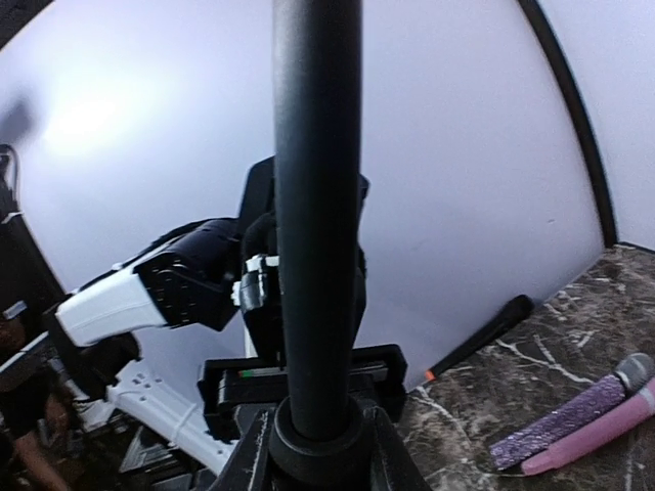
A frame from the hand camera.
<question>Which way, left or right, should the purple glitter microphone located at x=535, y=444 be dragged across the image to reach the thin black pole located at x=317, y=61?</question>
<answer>left</answer>
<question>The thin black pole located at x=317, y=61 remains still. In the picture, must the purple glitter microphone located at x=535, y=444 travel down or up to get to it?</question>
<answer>up</answer>
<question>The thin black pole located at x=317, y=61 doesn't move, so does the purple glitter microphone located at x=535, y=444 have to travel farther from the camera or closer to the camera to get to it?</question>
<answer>closer</answer>
